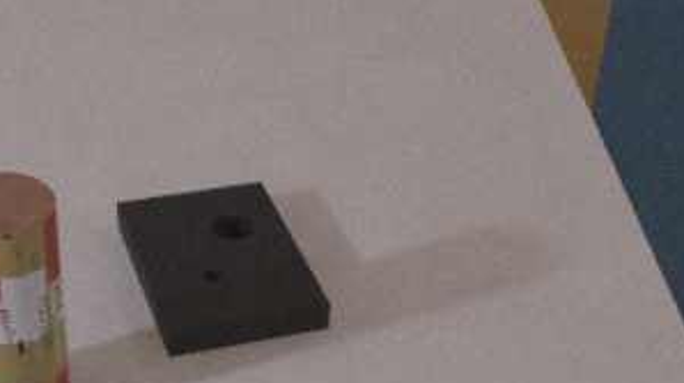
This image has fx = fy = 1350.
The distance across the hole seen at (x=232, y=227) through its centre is 2.8 cm.
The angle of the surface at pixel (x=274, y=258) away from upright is 90°.
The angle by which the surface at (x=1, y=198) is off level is 0°.
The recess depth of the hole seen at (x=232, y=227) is 1.5 cm.
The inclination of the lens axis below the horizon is 33°.
